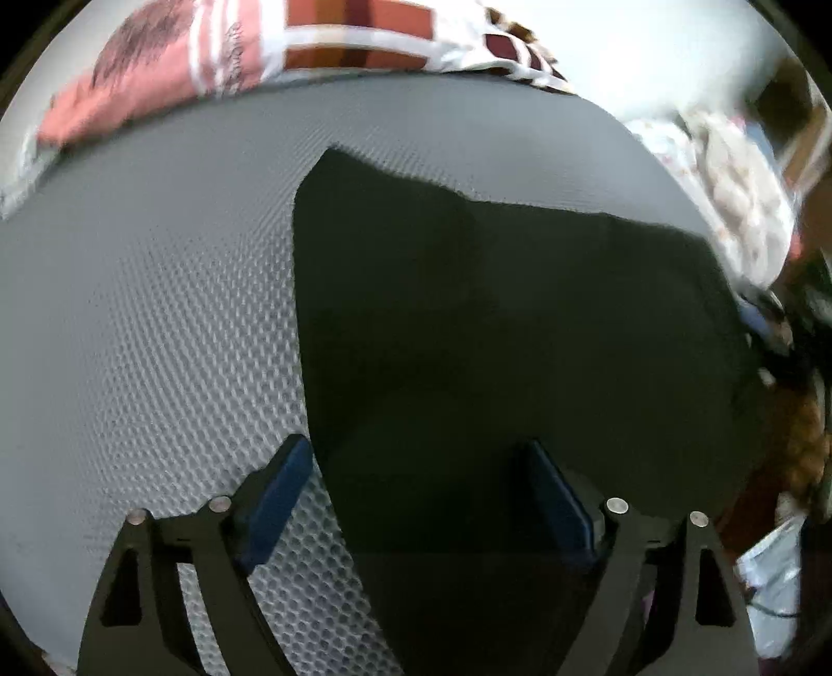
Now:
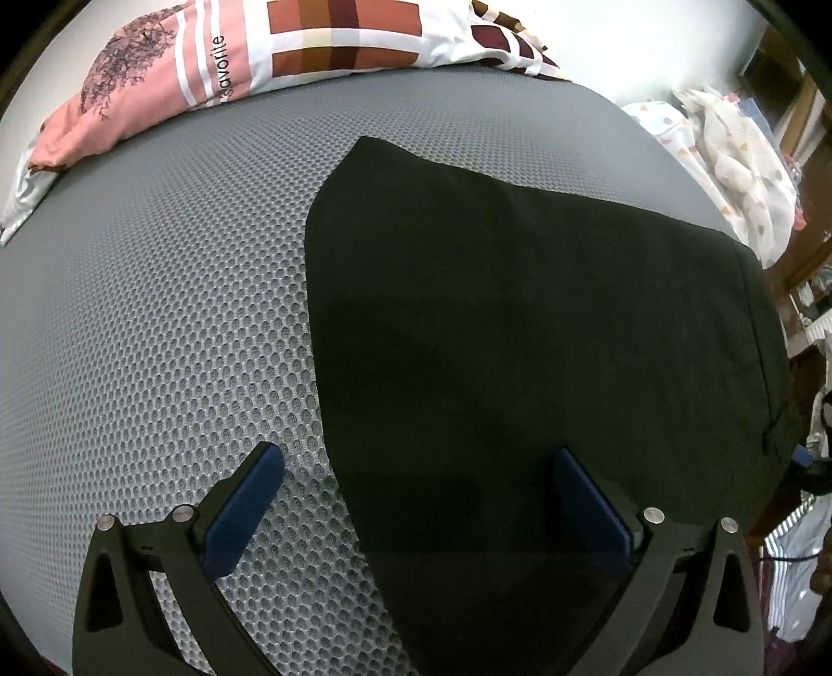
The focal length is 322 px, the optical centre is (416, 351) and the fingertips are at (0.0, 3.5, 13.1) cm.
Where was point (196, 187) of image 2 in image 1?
[199, 180]
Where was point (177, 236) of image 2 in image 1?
[177, 228]
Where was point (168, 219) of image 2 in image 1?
[170, 211]
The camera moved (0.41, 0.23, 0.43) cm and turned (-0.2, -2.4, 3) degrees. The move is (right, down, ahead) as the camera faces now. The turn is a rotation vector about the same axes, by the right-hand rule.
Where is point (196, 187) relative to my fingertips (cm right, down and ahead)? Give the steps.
Same point in image 1: (199, 180)
Lens distortion: large, but it mostly cancels out here
Corrected for the turn = (199, 180) rotated by (0.2, 2.4, -3) degrees = (209, 194)
Parallax in x = 209 - 196 = 13 px
Pixels from centre = 209 - 416 = -207 px
Depth = (focal length · move right - pixels from centre · move ahead) / parallax = (322 · 0.41 - (-207) · 0.43) / 13 = (132.02 - (-89.01)) / 13 = 221.03 / 13 = 17.0 cm
Right of the camera ≈ -16.0 cm
Down from the camera ≈ -11.9 cm
Offset = (right, down, depth) - fingertips = (-16.0, -11.9, 17.0) - (0.0, 3.5, 13.1) = (-16.0, -15.4, 3.9) cm
Between the fingers? no
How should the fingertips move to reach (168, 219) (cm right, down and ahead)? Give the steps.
Same point in image 1: (170, 211)
Lens distortion: large, but it mostly cancels out here
Corrected for the turn = (170, 211) rotated by (0.2, 2.4, -3) degrees = (184, 226)
Parallax in x = 184 - 168 = 16 px
Pixels from centre = 184 - 416 = -232 px
Depth = (focal length · move right - pixels from centre · move ahead) / parallax = (322 · 0.41 - (-232) · 0.43) / 16 = (132.02 - (-99.76)) / 16 = 231.78 / 16 = 14.5 cm
Right of the camera ≈ -15.6 cm
Down from the camera ≈ -8.3 cm
Offset = (right, down, depth) - fingertips = (-15.6, -8.3, 14.5) - (0.0, 3.5, 13.1) = (-15.6, -11.8, 1.4) cm
Between the fingers? no
